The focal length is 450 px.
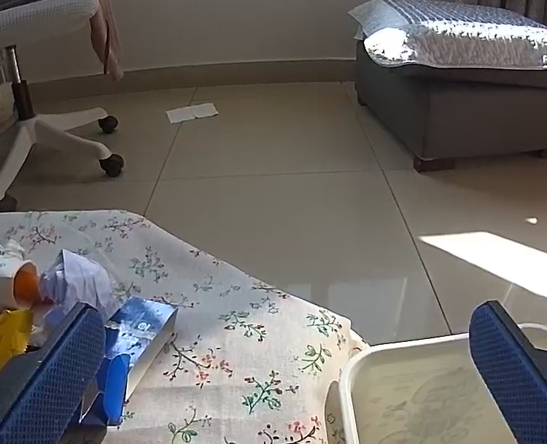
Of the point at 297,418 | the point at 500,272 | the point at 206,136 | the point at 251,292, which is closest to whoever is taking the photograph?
the point at 297,418

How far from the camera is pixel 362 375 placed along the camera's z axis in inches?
14.53

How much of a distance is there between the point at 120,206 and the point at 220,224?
0.271m

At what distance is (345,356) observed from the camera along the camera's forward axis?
1.322ft

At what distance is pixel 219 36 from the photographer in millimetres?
1693

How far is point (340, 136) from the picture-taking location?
1324 mm

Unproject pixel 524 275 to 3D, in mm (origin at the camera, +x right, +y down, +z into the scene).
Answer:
(493, 115, 788)

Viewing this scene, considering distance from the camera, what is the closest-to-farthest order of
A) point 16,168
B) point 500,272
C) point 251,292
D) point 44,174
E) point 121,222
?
point 251,292, point 121,222, point 500,272, point 16,168, point 44,174

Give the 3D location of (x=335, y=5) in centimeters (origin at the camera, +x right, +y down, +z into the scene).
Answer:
(23.9, -84.7, 161.3)

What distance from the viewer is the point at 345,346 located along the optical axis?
414 millimetres

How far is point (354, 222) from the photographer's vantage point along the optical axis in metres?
0.973

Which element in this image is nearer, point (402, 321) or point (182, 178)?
point (402, 321)

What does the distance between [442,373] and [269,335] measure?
16.7 cm

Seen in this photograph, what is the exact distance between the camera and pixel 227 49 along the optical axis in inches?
67.94

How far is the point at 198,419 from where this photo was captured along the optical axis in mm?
311

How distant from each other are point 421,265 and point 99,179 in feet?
2.816

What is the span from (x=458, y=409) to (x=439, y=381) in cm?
6.7

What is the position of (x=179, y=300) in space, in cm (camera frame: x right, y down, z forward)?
(-9.6, 8.1, 45.2)

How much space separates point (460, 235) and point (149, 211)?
70.6 cm

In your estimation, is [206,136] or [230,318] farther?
[206,136]

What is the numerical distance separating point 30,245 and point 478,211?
2.991 ft

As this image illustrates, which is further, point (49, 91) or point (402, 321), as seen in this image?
point (49, 91)

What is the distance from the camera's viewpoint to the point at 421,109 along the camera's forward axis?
1051 mm
